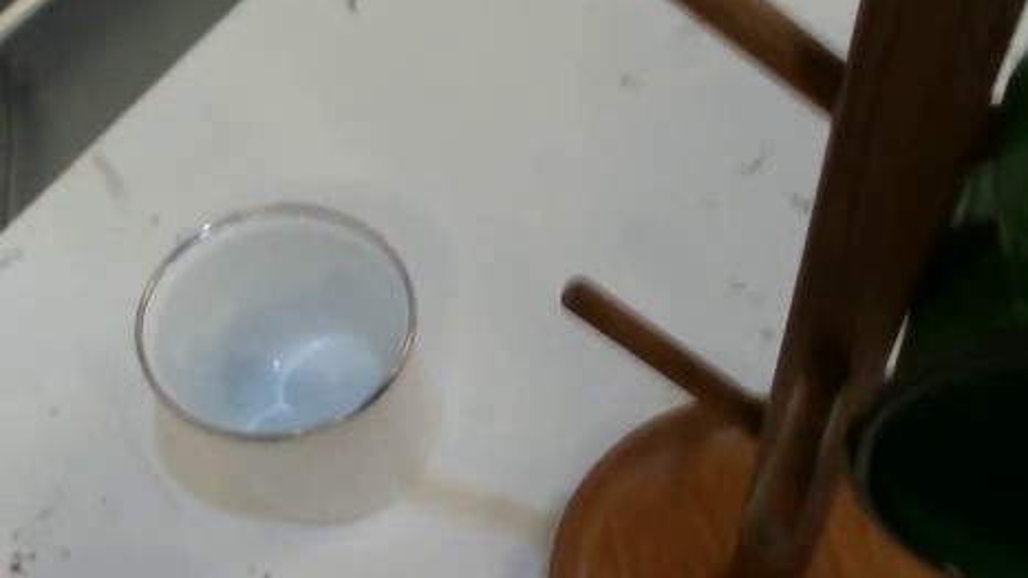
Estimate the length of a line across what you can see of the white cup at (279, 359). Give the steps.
True size ≈ 10.7 cm
Opposite edges: (262, 209), (298, 518)
Size in the image = √((298 − 262)² + (518 − 209)²) = 311 px
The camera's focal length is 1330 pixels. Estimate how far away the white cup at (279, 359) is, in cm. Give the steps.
Depth = focal length × true size / size in the image = 1330 × 10.7 / 311 = 45.8 cm
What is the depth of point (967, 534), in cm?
27.6
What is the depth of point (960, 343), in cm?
22.7
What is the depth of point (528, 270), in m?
0.538
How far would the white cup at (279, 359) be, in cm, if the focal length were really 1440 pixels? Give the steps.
Depth = focal length × true size / size in the image = 1440 × 10.7 / 311 = 49.5 cm
